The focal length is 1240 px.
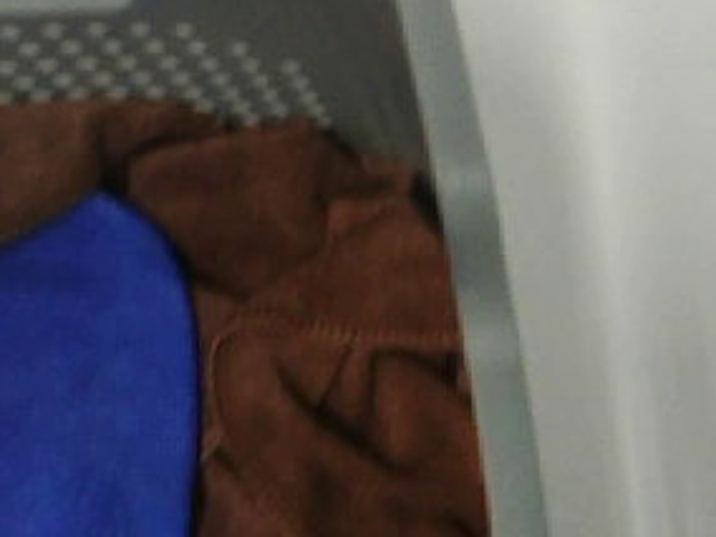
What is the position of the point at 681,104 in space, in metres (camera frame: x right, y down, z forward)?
(0.110, -0.056, 0.417)

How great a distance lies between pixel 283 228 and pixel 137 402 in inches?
2.23

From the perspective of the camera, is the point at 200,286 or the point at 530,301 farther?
the point at 530,301

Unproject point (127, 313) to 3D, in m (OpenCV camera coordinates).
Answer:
(-0.056, 0.011, 0.311)

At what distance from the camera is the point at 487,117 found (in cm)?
42.6

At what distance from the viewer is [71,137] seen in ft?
1.004

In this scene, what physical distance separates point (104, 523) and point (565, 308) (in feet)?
0.554

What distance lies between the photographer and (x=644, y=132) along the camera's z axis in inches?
16.42

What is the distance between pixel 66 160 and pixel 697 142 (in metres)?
0.212

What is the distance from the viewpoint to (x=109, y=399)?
1.042 feet

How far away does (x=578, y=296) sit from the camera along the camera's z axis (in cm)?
40.9

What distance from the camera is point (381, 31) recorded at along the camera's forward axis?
256 millimetres

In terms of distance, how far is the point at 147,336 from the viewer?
312mm

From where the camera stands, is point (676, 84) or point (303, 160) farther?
point (676, 84)

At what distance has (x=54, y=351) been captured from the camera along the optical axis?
32.2 cm

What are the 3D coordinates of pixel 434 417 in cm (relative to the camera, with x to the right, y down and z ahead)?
(1.9, 3.7, 30.8)

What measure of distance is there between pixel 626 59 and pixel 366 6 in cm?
19.3

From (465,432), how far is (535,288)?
11.3 cm

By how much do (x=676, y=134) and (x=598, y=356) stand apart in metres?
0.081

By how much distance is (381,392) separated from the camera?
308mm
